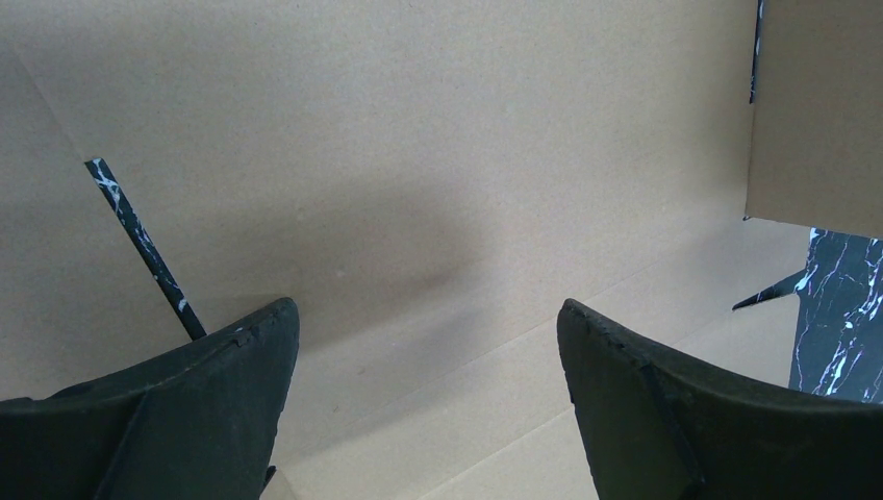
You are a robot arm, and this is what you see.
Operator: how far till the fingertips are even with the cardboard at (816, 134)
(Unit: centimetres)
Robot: 8.2 cm.
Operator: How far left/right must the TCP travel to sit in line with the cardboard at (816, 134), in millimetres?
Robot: 170 mm to the right.
